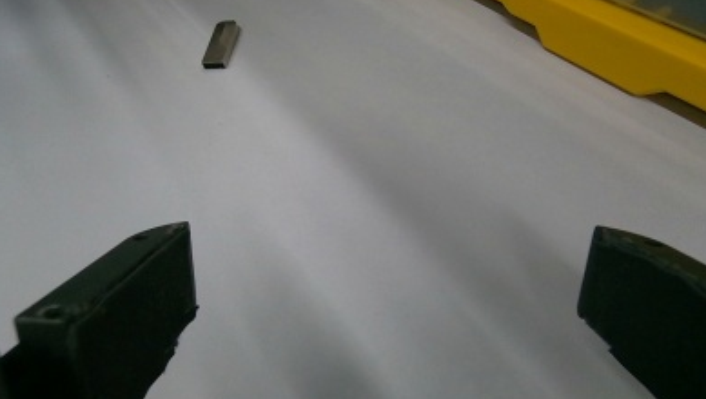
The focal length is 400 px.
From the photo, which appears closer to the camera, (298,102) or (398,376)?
(398,376)

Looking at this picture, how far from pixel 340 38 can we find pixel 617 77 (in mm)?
136

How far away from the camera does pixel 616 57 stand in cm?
17.9

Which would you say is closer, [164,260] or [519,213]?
[164,260]

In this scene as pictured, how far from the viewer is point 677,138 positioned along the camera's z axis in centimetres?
16.2

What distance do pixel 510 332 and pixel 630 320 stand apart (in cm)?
5.0

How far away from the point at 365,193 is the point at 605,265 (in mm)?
91

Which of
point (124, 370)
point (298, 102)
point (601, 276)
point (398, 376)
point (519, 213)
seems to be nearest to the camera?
point (124, 370)

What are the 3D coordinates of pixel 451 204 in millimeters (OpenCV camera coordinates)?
(38, 2, 153)

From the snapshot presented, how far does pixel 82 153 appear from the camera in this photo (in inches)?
7.24

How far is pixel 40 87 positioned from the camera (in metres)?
0.214

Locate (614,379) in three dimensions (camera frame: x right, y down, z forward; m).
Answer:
(0.076, 0.053, 0.115)

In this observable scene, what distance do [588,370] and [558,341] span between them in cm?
1.1

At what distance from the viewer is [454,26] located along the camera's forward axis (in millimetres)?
211

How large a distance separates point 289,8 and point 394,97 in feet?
0.326

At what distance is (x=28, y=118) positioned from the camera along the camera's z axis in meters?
0.201

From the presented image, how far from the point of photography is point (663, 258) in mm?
73

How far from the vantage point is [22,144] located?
19.1 centimetres

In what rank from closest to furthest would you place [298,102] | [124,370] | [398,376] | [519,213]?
[124,370] → [398,376] → [519,213] → [298,102]

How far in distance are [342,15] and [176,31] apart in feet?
0.324

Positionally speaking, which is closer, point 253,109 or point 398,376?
point 398,376

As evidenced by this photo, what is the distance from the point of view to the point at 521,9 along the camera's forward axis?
0.200 m

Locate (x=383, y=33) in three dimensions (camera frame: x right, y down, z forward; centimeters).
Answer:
(1.7, -8.9, 21.3)
